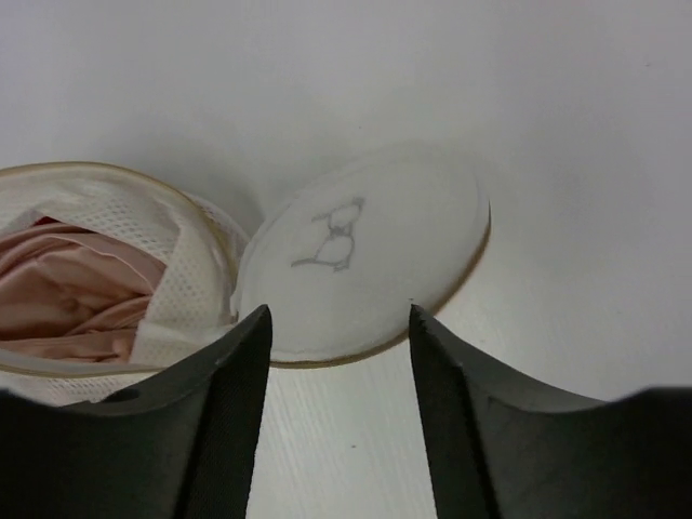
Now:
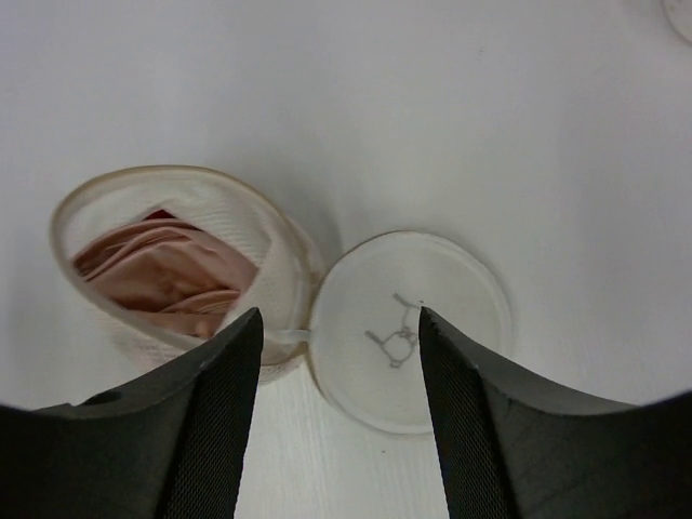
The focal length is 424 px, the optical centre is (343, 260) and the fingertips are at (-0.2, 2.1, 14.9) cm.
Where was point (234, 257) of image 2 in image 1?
[136, 257]
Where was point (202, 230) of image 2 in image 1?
[93, 232]
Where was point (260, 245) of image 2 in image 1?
[166, 239]
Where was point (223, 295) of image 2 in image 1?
[140, 304]
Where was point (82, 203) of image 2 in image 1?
out of view
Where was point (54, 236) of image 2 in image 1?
out of view
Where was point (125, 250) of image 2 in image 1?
[1, 269]
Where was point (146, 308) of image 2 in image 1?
[46, 334]
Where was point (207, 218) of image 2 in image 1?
[96, 218]
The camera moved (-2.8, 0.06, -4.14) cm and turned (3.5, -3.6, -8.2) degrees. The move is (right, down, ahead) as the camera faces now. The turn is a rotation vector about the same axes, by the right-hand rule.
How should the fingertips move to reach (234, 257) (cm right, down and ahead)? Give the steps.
Same point in image 1: (136, 257)
Lens distortion: small
Without the rotation = (136, 257) rotated by (-3.5, 3.6, 8.2) degrees = (169, 256)
Parallax in x = 169 - 234 = -65 px
Pixels from centre = 169 - 343 = -174 px
Depth = (focal length · move right - pixels from centre · move ahead) / parallax = (424 · (-2.8) - (-174) · (-4.14)) / (-65) = (-1187.2 - 720.36) / (-65) = -1907.56 / (-65) = 29.3 cm
Right of the camera = (x - centre x) · depth / focal length = (234 - 343) · 29.3 / 424 = -7.5 cm
Down from the camera = (y - centre y) · depth / focal length = (257 - 260) · 29.3 / 424 = -0.2 cm
From the fingertips = (right, down, depth) - fingertips = (-7.5, -0.2, 29.3) - (-0.2, 2.1, 14.9) = (-7.3, -2.3, 14.4) cm
If I closed now, would that point be between the fingertips? no
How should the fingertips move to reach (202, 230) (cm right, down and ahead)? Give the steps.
Same point in image 1: (93, 232)
Lens distortion: small
Without the rotation = (93, 232) rotated by (-3.5, 3.6, 8.2) degrees = (133, 226)
Parallax in x = 133 - 202 = -69 px
Pixels from centre = 133 - 343 = -210 px
Depth = (focal length · move right - pixels from centre · move ahead) / parallax = (424 · (-2.8) - (-210) · (-4.14)) / (-69) = (-1187.2 - 869.4) / (-69) = -2056.6 / (-69) = 29.8 cm
Right of the camera = (x - centre x) · depth / focal length = (202 - 343) · 29.8 / 424 = -9.9 cm
Down from the camera = (y - centre y) · depth / focal length = (230 - 260) · 29.8 / 424 = -2.1 cm
From the fingertips = (right, down, depth) - fingertips = (-9.9, -2.1, 29.8) - (-0.2, 2.1, 14.9) = (-9.7, -4.2, 14.9) cm
If I closed now, would that point be between the fingertips? no
